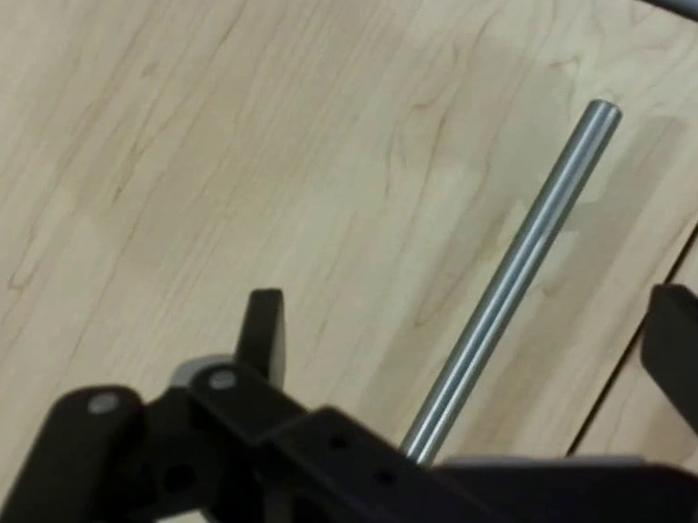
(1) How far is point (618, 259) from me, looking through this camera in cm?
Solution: 24.0 cm.
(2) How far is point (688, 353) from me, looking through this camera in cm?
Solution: 14.3 cm.
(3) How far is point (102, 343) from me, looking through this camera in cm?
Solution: 28.5 cm.
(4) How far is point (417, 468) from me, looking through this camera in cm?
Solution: 8.7 cm.
